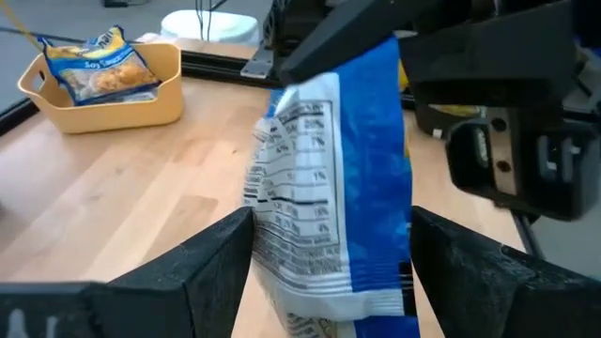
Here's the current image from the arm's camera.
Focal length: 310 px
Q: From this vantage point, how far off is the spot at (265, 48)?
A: I'd estimate 64.9cm.
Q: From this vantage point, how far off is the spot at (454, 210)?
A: I'd estimate 39.2cm.
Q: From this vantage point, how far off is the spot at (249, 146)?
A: I'd estimate 45.5cm.
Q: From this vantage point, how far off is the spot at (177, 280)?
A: I'd estimate 6.0cm.
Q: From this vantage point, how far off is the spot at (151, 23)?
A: I'd estimate 297.7cm.
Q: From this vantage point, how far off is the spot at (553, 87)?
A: I'd estimate 8.9cm.
